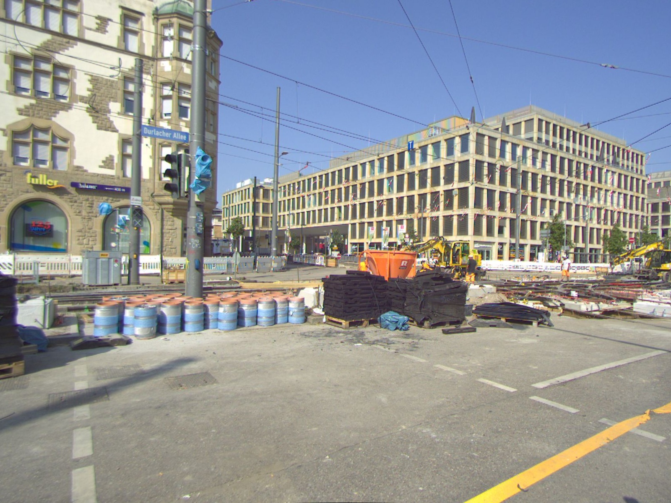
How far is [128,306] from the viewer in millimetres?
6876

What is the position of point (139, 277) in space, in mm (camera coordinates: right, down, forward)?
(-9225, 1174, 19745)

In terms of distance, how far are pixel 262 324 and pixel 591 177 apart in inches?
3404

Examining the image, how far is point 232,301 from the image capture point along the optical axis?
7999 millimetres

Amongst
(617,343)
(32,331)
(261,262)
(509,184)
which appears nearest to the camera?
(32,331)

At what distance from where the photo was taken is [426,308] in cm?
814

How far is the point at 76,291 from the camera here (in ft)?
43.1

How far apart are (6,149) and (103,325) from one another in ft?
69.8

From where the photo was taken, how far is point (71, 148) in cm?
2355

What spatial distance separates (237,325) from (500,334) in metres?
4.82

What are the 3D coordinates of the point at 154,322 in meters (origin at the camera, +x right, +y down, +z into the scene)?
(-3.10, 1.17, 7.19)

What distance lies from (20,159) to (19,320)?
85.7ft

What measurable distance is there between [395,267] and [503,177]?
57721 millimetres

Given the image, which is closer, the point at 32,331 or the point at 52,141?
the point at 32,331

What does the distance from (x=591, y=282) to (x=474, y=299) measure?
1426 centimetres

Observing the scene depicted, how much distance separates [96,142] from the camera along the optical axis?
24128mm

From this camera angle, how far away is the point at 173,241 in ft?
86.9

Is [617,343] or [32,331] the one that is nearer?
[32,331]

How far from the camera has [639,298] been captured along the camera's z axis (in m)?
14.9

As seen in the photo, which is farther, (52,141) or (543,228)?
(543,228)

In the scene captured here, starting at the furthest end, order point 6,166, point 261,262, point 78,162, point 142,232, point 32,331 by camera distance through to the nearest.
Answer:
point 261,262, point 142,232, point 78,162, point 6,166, point 32,331

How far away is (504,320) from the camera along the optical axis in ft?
27.5

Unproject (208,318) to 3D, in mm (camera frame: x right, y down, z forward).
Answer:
(-2336, 1185, 7679)
